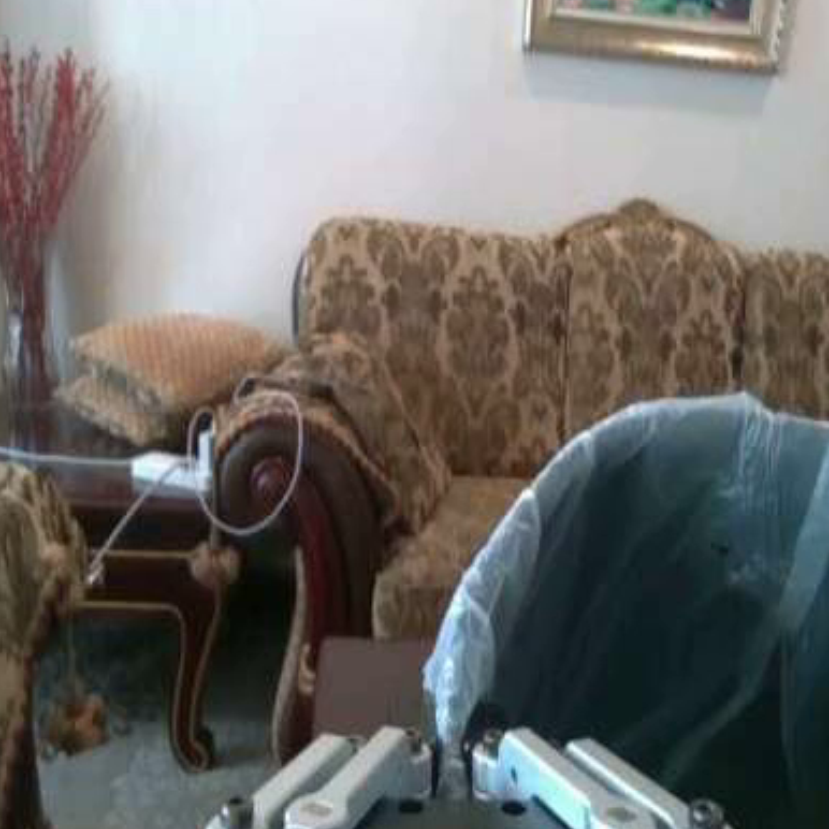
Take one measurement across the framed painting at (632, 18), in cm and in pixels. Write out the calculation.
Actual span: about 80.4 cm
Edge pixels: (527, 18), (784, 18)
Span in pixels = 784 - 527 = 257 px
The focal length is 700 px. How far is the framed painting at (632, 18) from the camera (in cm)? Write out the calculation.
Depth = focal length * actual span / span in pixels = 700 * 80.4 / 257 = 219.0 cm
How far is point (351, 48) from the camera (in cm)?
211.1
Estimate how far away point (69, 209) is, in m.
2.140
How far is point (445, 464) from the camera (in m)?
1.825
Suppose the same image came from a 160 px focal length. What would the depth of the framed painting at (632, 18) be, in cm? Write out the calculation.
Depth = focal length * actual span / span in pixels = 160 * 80.4 / 257 = 50.1 cm
